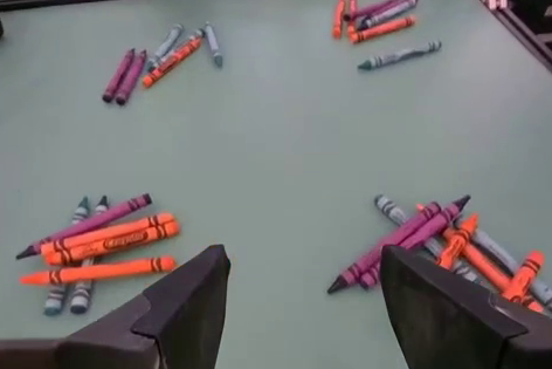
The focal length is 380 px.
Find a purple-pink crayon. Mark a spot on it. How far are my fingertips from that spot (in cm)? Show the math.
Where the fingertips would meet: pixel (303, 264), depth ≈ 11.0 cm
Purple-pink crayon: pixel (367, 259), depth ≈ 24.0 cm
Forward = object depth - fingertip depth = 24.0 - 11.0 = 13.0 cm
Right of the fingertips ≈ 5.3 cm
Down from the fingertips ≈ 2.0 cm
Total distance = √(forward² + right² + down²) = √(13.0² + 5.3² + 2.0²) = 14.2 cm
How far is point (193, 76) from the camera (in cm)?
39.8
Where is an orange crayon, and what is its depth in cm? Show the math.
Position in the image: (67, 275)
Edges: (20, 280), (176, 262)
Size in pixels = √((176 - 20)² + (280 - 262)²) = 157 px
Actual size ≈ 9.7 cm
Depth = focal length × actual size / size in pixels = 380 × 9.7 / 157 = 23.5 cm
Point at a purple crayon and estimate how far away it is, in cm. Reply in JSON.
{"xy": [139, 202], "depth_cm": 27.4}
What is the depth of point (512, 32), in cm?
40.3
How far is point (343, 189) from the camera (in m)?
0.294
